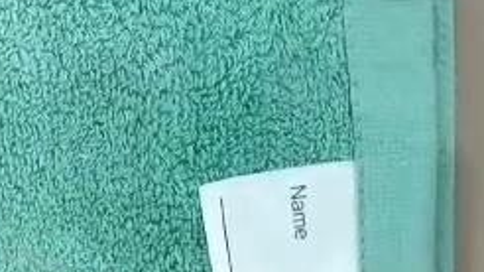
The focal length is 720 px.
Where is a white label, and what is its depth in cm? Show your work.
Position in the image: (280, 237)
Endpoints: (208, 246), (359, 232)
Size in pixels = sqrt((359 - 208)**2 + (246 - 232)**2) = 152 px
Physical size ~ 3.2 cm
Depth = focal length * physical size / size in pixels = 720 * 3.2 / 152 = 15.2 cm
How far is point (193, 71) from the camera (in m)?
0.142
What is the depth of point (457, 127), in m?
0.150
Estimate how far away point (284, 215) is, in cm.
14.7
